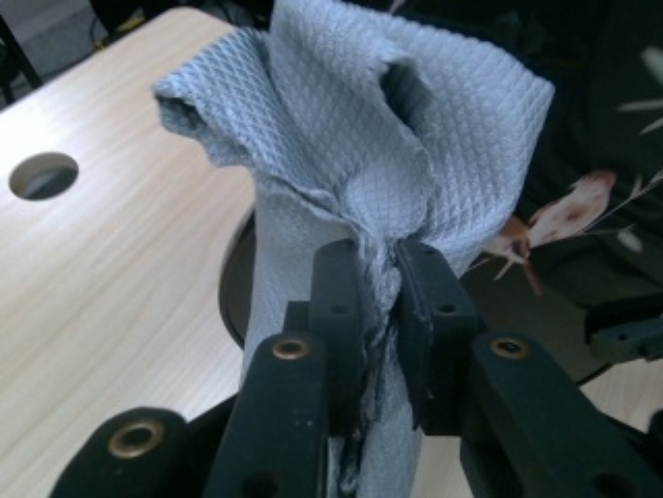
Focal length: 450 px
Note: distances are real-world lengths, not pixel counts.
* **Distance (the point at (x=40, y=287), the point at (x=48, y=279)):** 0.7 cm
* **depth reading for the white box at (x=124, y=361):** no white box in this image
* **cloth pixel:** (x=380, y=133)
